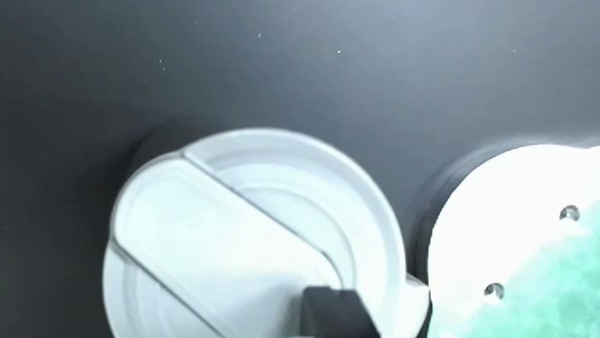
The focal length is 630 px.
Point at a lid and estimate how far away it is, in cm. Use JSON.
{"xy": [253, 216], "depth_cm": 17.2}
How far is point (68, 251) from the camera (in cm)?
40.4
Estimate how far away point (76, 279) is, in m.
0.408
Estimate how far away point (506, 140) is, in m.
0.421
